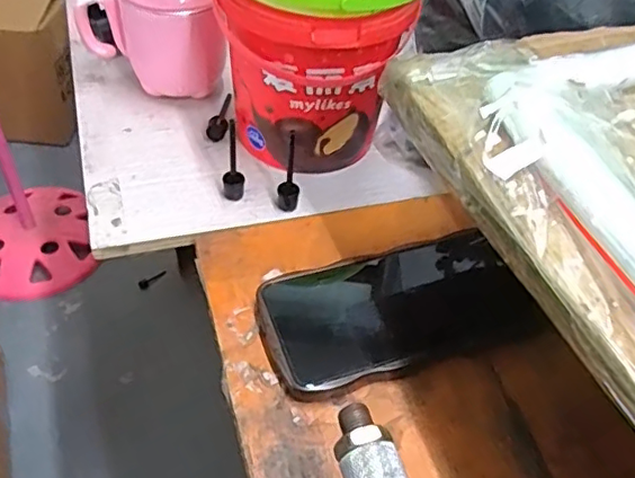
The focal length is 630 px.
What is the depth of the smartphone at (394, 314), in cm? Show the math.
Opposite edges: (265, 351), (508, 269)
True size across the view ≈ 15.1 cm
Size in pixels = √((508 - 265)² + (351 - 269)²) = 256 px
Distance = focal length × true size / size in pixels = 630 × 15.1 / 256 = 37.2 cm
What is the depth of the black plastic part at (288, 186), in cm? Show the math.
Opposite edges: (291, 131), (291, 211)
True size across the view ≈ 5.4 cm
Size in pixels = 211 - 131 = 80 px
Distance = focal length × true size / size in pixels = 630 × 5.4 / 80 = 42.5 cm
